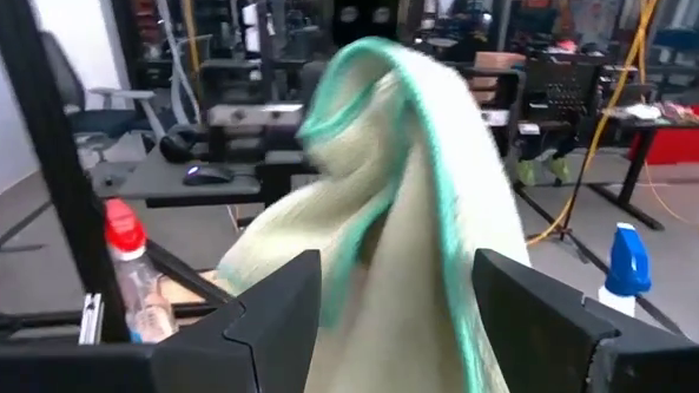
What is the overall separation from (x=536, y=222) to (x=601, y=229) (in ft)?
1.457

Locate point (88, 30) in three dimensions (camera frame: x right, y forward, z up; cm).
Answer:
(-202.2, 303.6, 129.0)

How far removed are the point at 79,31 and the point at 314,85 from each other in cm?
365.9

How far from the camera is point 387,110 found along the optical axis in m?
0.137

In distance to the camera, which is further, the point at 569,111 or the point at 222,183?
the point at 569,111

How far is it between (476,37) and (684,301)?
2595 millimetres

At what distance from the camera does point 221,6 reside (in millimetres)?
3245

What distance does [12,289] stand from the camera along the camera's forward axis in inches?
79.71

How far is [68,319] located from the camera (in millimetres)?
654

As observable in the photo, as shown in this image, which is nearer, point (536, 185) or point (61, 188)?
point (61, 188)

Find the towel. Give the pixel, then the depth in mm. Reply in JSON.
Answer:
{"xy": [394, 223], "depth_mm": 127}

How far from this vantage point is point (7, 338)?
62.6 cm

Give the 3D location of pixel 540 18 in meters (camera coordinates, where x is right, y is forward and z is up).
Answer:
(1.752, 3.410, 1.634)

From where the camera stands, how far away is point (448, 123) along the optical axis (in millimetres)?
119

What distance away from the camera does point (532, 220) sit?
2650 mm

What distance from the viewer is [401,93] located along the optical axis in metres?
0.131

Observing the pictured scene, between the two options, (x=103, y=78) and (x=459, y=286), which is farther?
(x=103, y=78)

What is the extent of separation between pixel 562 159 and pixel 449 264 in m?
3.519
